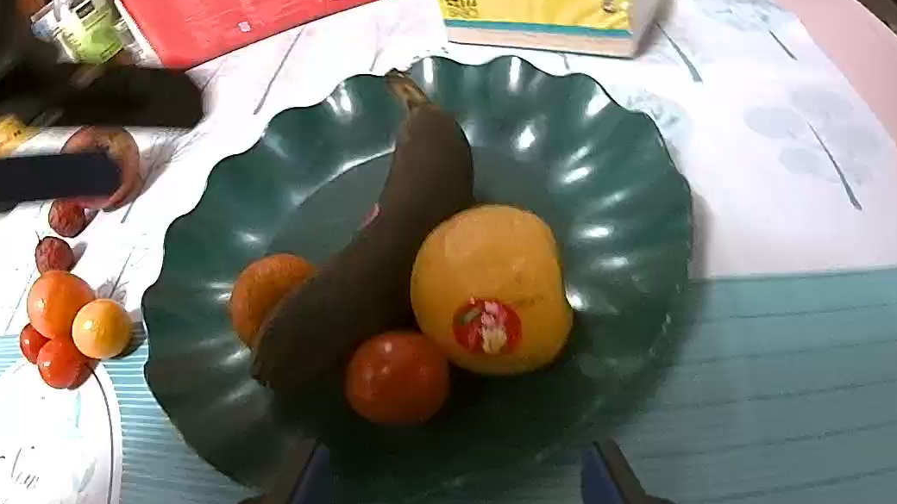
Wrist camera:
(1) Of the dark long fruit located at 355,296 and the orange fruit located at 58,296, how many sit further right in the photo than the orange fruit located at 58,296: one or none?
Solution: one
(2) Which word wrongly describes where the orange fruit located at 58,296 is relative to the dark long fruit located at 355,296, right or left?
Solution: right
